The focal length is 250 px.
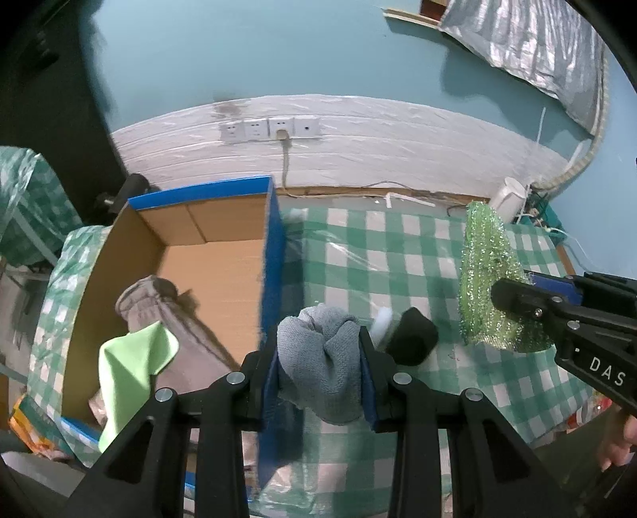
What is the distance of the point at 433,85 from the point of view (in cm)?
55.1

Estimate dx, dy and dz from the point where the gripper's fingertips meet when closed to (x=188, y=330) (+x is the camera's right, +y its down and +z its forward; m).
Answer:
(-0.143, 0.035, 0.112)

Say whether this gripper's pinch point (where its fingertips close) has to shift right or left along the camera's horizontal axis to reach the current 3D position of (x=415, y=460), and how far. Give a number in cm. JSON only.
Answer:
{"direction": "right", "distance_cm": 2.5}

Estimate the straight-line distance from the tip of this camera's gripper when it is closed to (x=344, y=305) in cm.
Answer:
16.9

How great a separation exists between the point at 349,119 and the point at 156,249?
0.69 m

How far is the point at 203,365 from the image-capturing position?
0.22 meters

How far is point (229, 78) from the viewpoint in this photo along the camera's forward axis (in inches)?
21.42

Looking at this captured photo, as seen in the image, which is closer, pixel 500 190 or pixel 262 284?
pixel 262 284

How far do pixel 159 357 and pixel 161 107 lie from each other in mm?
831

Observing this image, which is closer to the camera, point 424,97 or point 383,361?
point 383,361

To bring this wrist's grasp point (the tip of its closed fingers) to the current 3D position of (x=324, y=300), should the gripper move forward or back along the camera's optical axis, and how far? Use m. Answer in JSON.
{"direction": "forward", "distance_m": 0.161}

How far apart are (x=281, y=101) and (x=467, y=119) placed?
0.65 m

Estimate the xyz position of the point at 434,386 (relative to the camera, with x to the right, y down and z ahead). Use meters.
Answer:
(0.144, 0.144, 0.249)

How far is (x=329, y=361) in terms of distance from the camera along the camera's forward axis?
0.09 metres

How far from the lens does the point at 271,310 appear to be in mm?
218

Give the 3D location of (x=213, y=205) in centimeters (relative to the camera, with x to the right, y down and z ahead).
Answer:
(-13.3, -8.2, 28.7)

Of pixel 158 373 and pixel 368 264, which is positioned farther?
pixel 368 264

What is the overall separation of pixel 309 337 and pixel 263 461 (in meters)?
0.12

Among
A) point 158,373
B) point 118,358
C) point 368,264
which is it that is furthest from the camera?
point 368,264

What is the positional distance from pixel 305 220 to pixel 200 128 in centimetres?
65.7

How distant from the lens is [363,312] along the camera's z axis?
0.30m

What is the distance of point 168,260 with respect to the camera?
33.6cm

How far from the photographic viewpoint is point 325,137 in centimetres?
75.3

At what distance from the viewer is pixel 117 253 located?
0.810ft

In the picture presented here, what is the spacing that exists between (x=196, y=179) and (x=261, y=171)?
279 mm

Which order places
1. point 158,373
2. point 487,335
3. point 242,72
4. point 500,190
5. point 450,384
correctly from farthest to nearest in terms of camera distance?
point 500,190 → point 242,72 → point 450,384 → point 158,373 → point 487,335

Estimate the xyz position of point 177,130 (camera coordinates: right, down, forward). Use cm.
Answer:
(-49.8, -49.3, 67.0)
